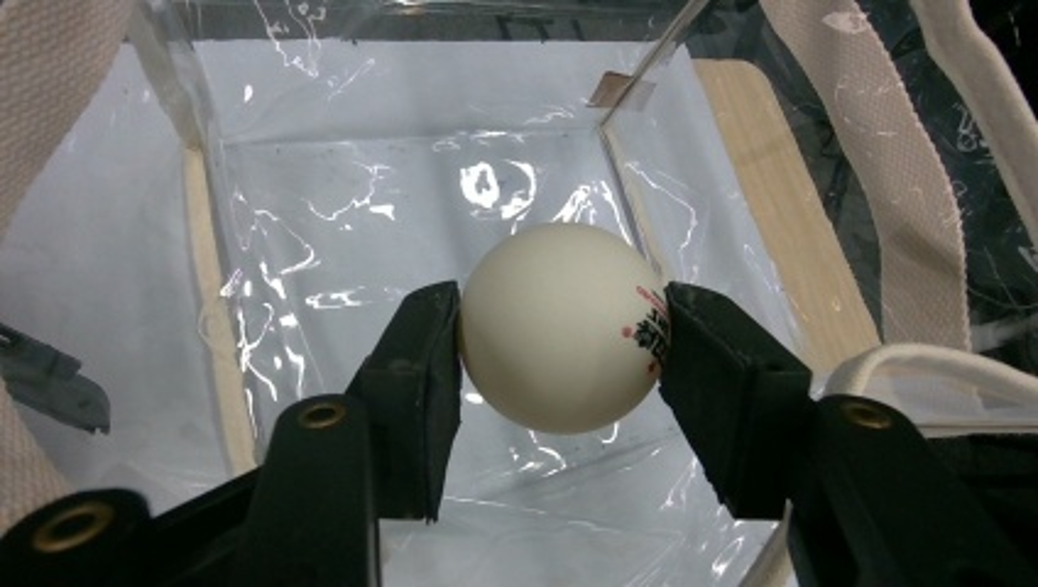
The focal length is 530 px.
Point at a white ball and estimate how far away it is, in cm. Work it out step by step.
Pixel: (561, 328)
Edges: (461, 328), (667, 328)
Apparent size = 667 - 461 = 206 px
True size ≈ 3.4 cm
Distance = focal length × true size / apparent size = 530 × 3.4 / 206 = 8.7 cm
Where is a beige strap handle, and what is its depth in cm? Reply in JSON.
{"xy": [882, 157], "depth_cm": 17.6}
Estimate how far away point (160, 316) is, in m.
0.24
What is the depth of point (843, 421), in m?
0.07
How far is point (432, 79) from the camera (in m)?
0.32
